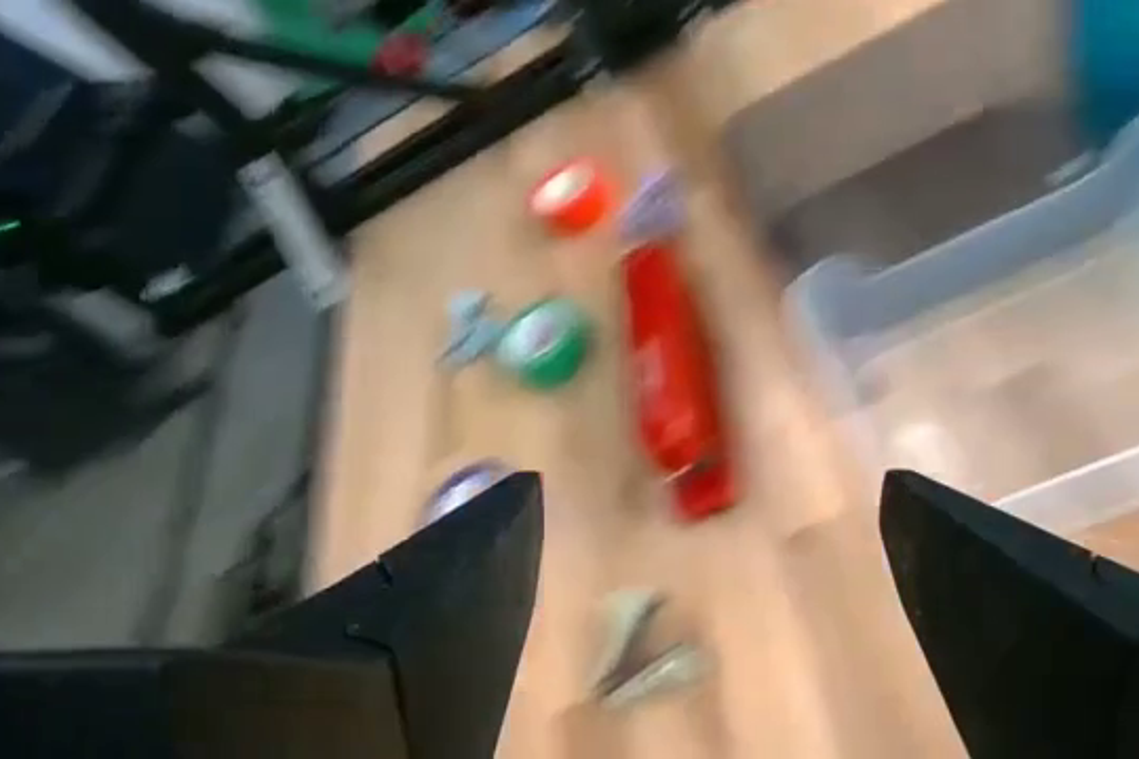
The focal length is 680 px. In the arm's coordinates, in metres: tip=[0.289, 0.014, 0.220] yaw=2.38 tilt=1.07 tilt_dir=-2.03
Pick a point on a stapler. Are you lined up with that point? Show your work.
Stapler: at (667, 380)
Going straight down, the gripper lands at: (955, 725)
Error right in the picture ≈ -0.095 m
Error up in the picture ≈ 0.162 m
Picture right, in the arm's axes = (cos(yaw), sin(yaw)) = (cos(2.38), sin(2.38)) = (-0.724, 0.690)
Picture up, in the arm's axes = (-sin(yaw), cos(yaw)) = (-0.690, -0.724)
Move = error right × picture right + error up × picture up = -0.095 × (-0.724, 0.690) + 0.162 × (-0.690, -0.724) = (-0.043, -0.183) m
Goal = tip + move = (0.289, 0.014) + (-0.043, -0.183) = (0.246, -0.169) m
Length of the move = √((-0.043)² + (-0.183)²) = 0.188 m
Lined up (within 0.02 m)? 0.188 ≥ 0.02, so no
